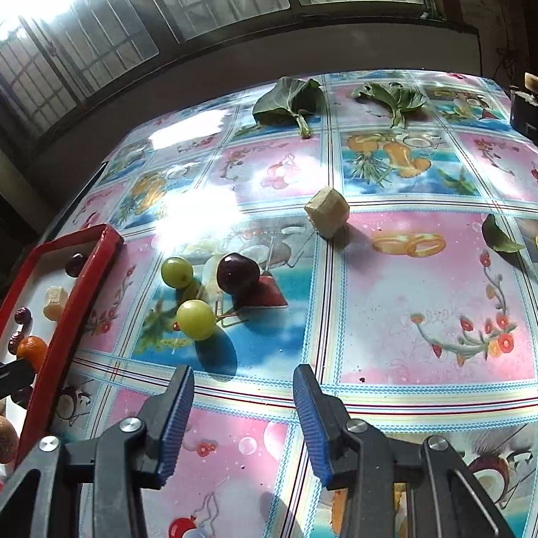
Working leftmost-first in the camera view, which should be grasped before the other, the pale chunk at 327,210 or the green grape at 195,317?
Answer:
the green grape
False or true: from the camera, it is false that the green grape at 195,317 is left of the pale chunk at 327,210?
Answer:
false
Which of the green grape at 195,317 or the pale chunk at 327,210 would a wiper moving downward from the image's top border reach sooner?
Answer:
the pale chunk
